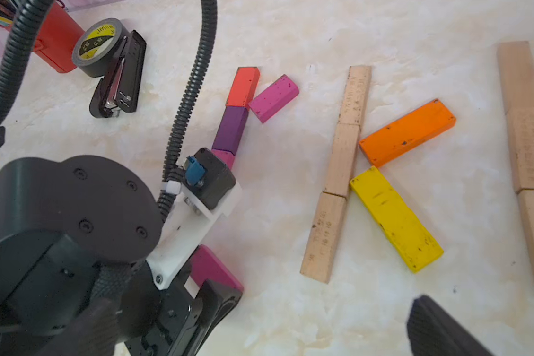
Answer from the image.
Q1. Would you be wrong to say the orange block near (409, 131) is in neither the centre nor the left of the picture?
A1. no

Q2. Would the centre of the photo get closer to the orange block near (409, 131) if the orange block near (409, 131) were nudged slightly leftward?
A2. yes

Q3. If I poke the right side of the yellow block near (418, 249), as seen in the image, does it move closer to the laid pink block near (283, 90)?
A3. yes

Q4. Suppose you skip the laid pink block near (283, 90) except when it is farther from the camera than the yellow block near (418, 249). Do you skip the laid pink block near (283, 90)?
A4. no

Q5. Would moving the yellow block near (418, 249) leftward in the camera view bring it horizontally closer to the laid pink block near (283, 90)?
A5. yes

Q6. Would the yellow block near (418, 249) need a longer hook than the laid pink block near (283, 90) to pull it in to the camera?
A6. no

